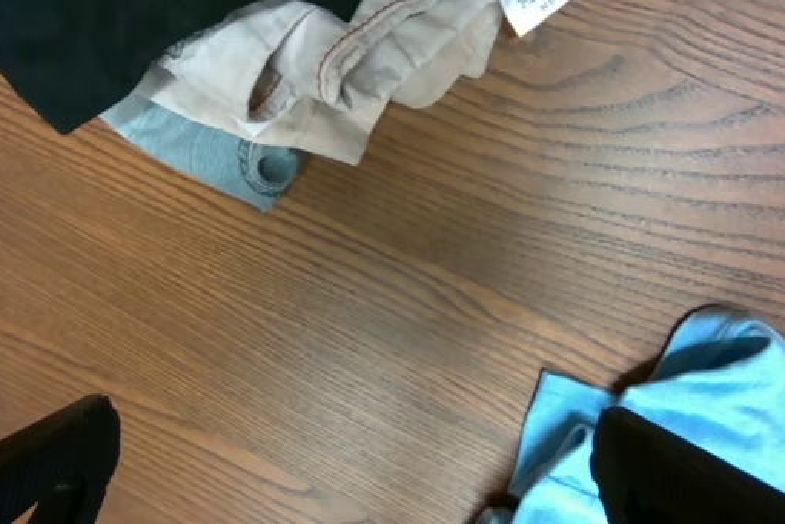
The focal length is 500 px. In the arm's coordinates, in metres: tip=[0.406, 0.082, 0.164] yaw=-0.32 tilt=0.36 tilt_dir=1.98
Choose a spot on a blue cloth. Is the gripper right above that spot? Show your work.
Blue cloth: pixel (246, 169)
Where the gripper would land: (438, 254)
Offset right in the image ≈ -0.082 m
Offset up in the image ≈ 0.043 m
Image right, in the arm's axes = (cos(yaw), sin(yaw)) = (cos(-0.32), sin(-0.32)) = (0.949, -0.315)
Image up, in the arm's axes = (-sin(yaw), cos(yaw)) = (0.315, 0.949)
Move = offset right * image right + offset up * image up = -0.082 * (0.949, -0.315) + 0.043 * (0.315, 0.949) = (-0.064, 0.067) m
Goal = tip + move = (0.406, 0.082) + (-0.064, 0.067) = (0.342, 0.149) m
Distance to move = sqrt((-0.064)^2 + 0.067^2) = 0.093 m
Lined up (within 0.02 m)? 0.093 >= 0.02, so no
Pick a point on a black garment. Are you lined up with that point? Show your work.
Black garment: pixel (72, 29)
Where the gripper would land: (438, 254)
Offset right in the image ≈ -0.125 m
Offset up in the image ≈ 0.094 m
Image right, in the arm's axes = (cos(yaw), sin(yaw)) = (cos(-0.32), sin(-0.32)) = (0.949, -0.315)
Image up, in the arm's axes = (-sin(yaw), cos(yaw)) = (0.315, 0.949)
Move = offset right * image right + offset up * image up = -0.125 * (0.949, -0.315) + 0.094 * (0.315, 0.949) = (-0.089, 0.129) m
Goal = tip + move = (0.406, 0.082) + (-0.089, 0.129) = (0.317, 0.211) m
Distance to move = sqrt((-0.089)^2 + 0.129^2) = 0.157 m
Lined up (within 0.02 m)? 0.157 >= 0.02, so no
